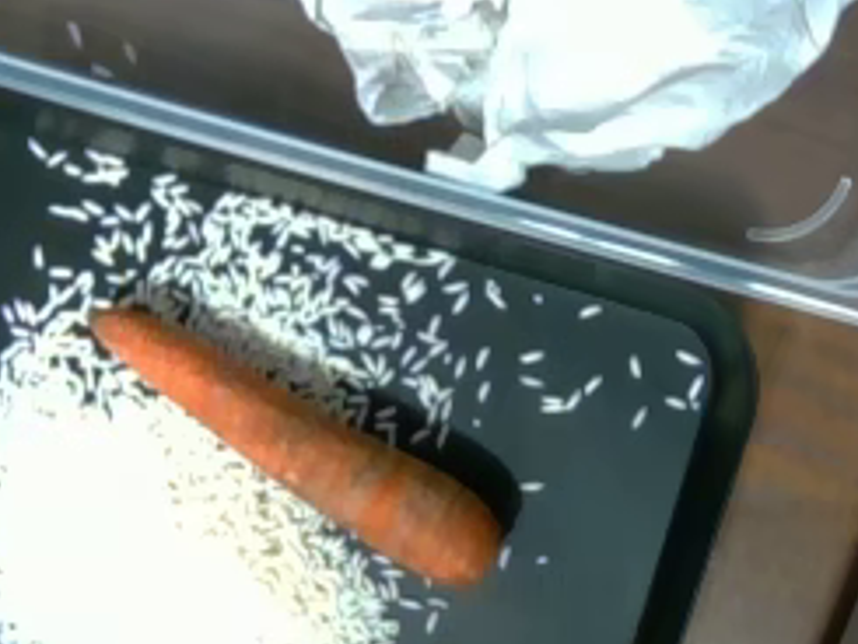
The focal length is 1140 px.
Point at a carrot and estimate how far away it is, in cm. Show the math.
Position in the image: (383, 495)
Opposite edges: (98, 339), (493, 558)
Size in the image = √((493 − 98)² + (558 − 339)²) = 452 px
Real size ≈ 12.7 cm
Depth = focal length × real size / size in the image = 1140 × 12.7 / 452 = 32.0 cm
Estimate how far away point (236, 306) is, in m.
0.326
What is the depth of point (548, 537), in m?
0.323
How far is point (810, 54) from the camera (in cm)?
29.5
